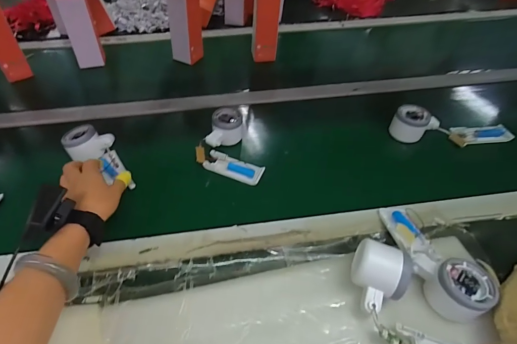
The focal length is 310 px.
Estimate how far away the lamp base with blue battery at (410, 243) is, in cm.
43.5
